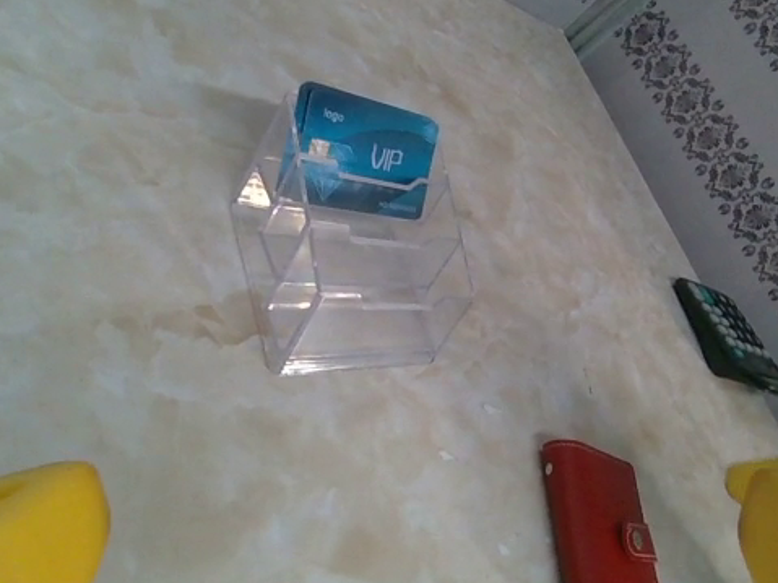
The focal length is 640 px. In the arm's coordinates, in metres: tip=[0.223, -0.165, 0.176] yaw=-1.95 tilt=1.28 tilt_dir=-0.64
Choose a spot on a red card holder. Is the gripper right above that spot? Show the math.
Red card holder: pixel (603, 543)
Going straight down, the gripper lands: below the image
Offset right in the image ≈ 0.248 m
Offset up in the image ≈ 0.082 m
Image right, in the arm's axes = (cos(yaw), sin(yaw)) = (cos(-1.95), sin(-1.95)) = (-0.370, -0.929)
Image up, in the arm's axes = (-sin(yaw), cos(yaw)) = (0.929, -0.370)
Move = offset right * image right + offset up * image up = 0.248 * (-0.370, -0.929) + 0.082 * (0.929, -0.370) = (-0.016, -0.261) m
New position = tip + move = (0.223, -0.165) + (-0.016, -0.261) = (0.207, -0.426) m
Length of the move = sqrt((-0.016)^2 + (-0.261)^2) = 0.261 m
Lined up (within 0.02 m)? 0.261 >= 0.02, so no
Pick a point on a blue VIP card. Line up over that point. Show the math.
Blue VIP card: pixel (369, 150)
Going straight down, the gripper lands: below the image
Offset right in the image ≈ 0.053 m
Offset up in the image ≈ 0.227 m
Image right, in the arm's axes = (cos(yaw), sin(yaw)) = (cos(-1.95), sin(-1.95)) = (-0.370, -0.929)
Image up, in the arm's axes = (-sin(yaw), cos(yaw)) = (0.929, -0.370)
Move = offset right * image right + offset up * image up = 0.053 * (-0.370, -0.929) + 0.227 * (0.929, -0.370) = (0.191, -0.133) m
New position = tip + move = (0.223, -0.165) + (0.191, -0.133) = (0.414, -0.298) m
Length of the move = sqrt(0.191^2 + (-0.133)^2) = 0.233 m
Lined up already (within 0.02 m)? 0.233 >= 0.02, so no
